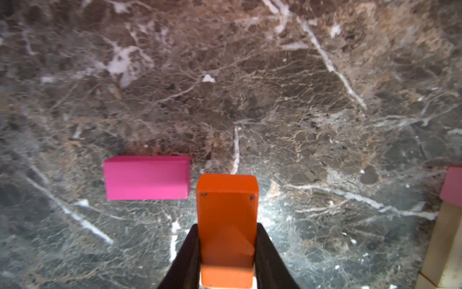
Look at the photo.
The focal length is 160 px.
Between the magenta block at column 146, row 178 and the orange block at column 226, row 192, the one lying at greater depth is the magenta block.
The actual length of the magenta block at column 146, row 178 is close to 6 cm.
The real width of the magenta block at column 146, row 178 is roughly 3 cm.
